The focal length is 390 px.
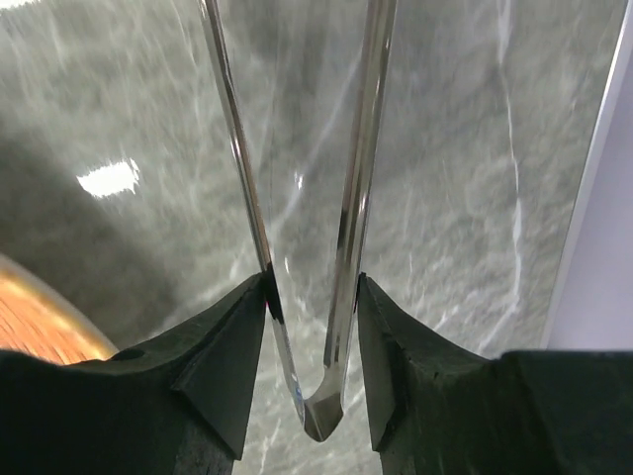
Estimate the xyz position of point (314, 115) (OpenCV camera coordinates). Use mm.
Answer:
(-4, -47, 151)

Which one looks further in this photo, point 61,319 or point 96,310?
point 96,310

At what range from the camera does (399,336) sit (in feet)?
0.284

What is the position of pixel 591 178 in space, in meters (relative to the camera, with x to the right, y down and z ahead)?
(0.154, -0.033, 0.221)

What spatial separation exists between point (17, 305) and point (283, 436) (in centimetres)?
21.3

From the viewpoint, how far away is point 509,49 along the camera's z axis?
0.524ft

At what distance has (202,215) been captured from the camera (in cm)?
16.2

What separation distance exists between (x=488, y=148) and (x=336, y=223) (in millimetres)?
81

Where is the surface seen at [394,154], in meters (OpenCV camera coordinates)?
(0.031, -0.036, 0.172)

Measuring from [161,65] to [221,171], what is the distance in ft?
0.139

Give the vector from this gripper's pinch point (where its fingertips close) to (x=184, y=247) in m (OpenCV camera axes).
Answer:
(-0.055, -0.013, 0.019)

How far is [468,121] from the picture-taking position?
0.173 m

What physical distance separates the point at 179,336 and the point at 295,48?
4.07 inches

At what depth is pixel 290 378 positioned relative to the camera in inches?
9.07

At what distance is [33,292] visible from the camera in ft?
0.394

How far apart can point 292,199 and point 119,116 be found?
0.238 feet

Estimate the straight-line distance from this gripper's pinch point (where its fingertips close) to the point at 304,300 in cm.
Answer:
6.0

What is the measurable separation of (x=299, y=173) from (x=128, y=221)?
71 mm

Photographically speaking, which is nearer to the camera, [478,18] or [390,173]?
[478,18]

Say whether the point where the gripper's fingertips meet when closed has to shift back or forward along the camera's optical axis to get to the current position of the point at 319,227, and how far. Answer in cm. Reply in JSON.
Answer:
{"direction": "forward", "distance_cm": 3.3}

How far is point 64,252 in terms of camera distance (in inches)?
6.03

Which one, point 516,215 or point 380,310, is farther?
point 516,215

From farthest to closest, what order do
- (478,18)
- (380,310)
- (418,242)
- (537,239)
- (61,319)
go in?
1. (537,239)
2. (418,242)
3. (478,18)
4. (61,319)
5. (380,310)

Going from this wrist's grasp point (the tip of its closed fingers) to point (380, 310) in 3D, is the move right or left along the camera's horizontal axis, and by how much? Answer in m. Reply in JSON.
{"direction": "right", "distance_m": 0.021}

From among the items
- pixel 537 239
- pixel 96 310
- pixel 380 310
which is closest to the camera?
pixel 380 310

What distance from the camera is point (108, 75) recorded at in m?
0.124

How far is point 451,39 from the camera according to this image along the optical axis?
0.150 meters
